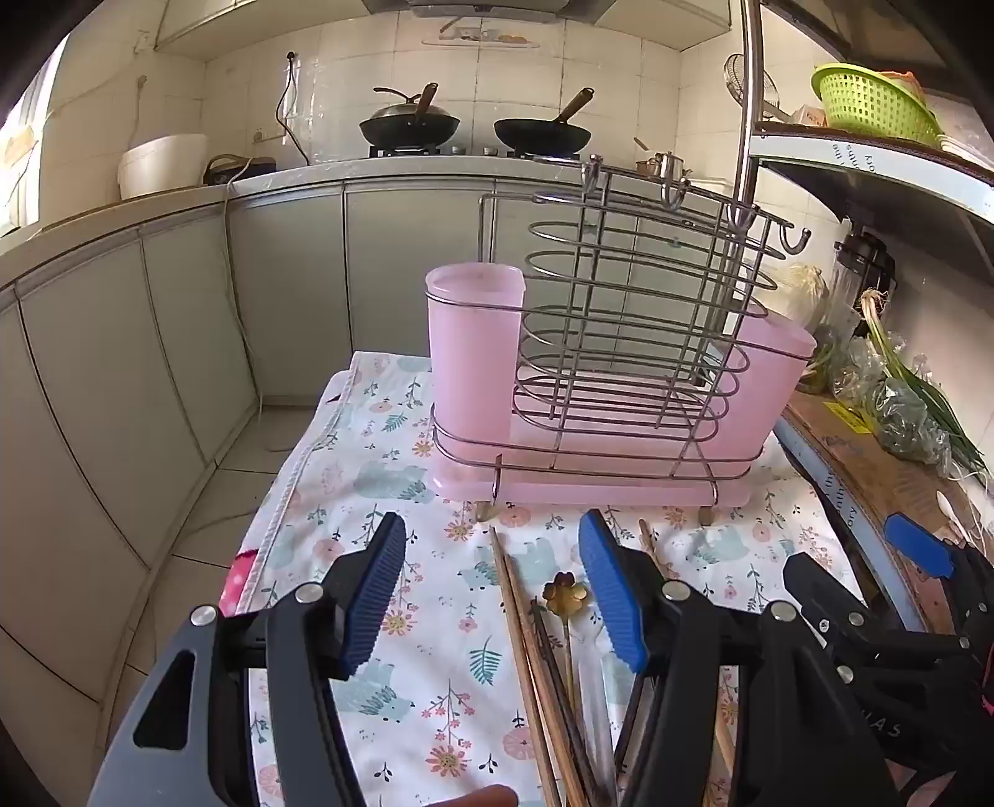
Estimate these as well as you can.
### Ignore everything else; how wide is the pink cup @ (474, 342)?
5.1 cm

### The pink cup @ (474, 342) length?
13.5 cm

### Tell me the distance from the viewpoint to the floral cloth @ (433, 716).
15.9 cm

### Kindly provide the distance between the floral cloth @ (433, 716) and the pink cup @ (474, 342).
20.9 cm

